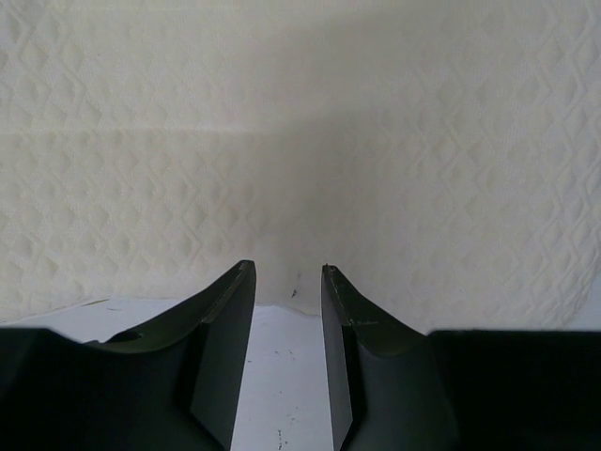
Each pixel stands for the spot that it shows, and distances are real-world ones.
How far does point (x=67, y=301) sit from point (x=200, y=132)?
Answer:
About 11.7 cm.
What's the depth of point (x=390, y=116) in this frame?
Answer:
Somewhere near 17.0 cm.
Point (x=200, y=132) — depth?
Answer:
Looks like 18.2 cm.
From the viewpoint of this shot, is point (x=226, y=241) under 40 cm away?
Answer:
yes
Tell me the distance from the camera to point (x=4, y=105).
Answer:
Approximately 17.4 cm.
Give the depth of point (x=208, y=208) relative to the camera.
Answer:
Somewhere near 18.1 cm.
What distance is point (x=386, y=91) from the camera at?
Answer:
Somewhere near 16.7 cm.
